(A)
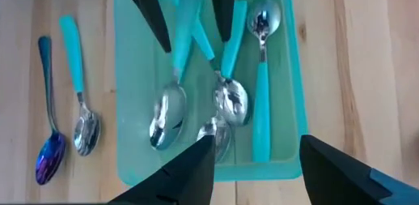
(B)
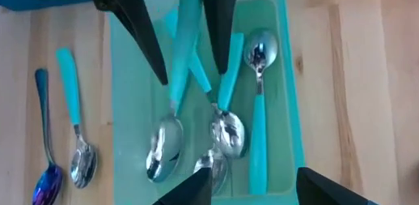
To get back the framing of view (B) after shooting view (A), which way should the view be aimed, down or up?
up
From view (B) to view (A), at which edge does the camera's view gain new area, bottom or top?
bottom
